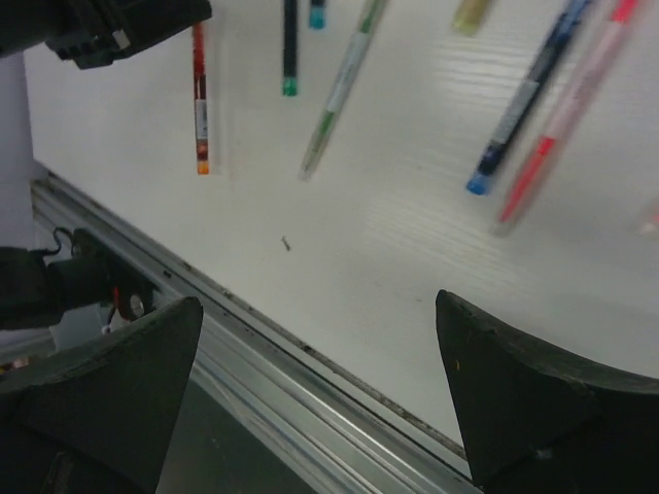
the depth at the spot at pixel (215, 362)?
1) 0.899 m
2) 0.412 m
-> 2) 0.412 m
In terms of distance from the camera, by what margin does the spot at pixel (71, 116) exceed the spot at pixel (257, 137)?
1) 0.390 m
2) 0.220 m
-> 2) 0.220 m
Which one is more in the foreground, the spot at pixel (594, 391) or the spot at pixel (607, 141)?
1) the spot at pixel (607, 141)
2) the spot at pixel (594, 391)
-> 2) the spot at pixel (594, 391)
closer one? the spot at pixel (531, 425) / the spot at pixel (372, 89)
1) the spot at pixel (531, 425)
2) the spot at pixel (372, 89)
-> 1) the spot at pixel (531, 425)
how far is it the spot at pixel (372, 89) to the spot at pixel (607, 141)
1) 0.126 m
2) 0.058 m
3) 0.013 m
4) 0.027 m
-> 1) 0.126 m
